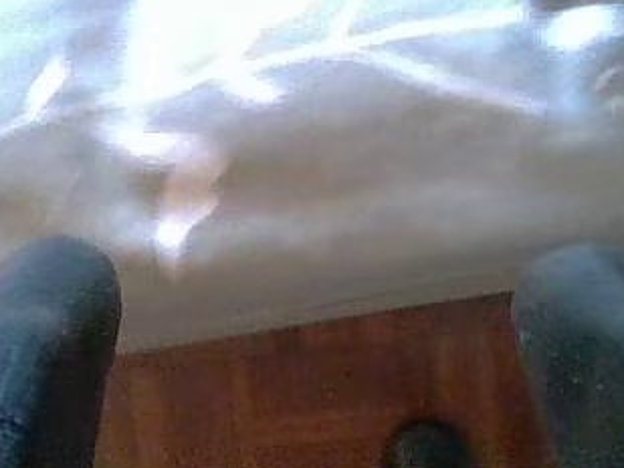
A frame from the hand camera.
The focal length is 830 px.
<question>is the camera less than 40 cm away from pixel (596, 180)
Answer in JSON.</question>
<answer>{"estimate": true}</answer>
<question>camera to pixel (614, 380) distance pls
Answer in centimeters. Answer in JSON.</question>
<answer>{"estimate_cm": 8.1}</answer>
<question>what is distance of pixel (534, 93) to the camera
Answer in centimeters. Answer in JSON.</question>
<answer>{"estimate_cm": 24.3}</answer>
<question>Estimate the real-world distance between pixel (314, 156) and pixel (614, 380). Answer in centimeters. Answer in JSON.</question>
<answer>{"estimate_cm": 17.4}</answer>
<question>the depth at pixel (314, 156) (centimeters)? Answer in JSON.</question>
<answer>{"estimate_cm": 24.8}</answer>
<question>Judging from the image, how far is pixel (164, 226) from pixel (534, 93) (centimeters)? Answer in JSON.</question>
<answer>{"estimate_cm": 11.9}</answer>
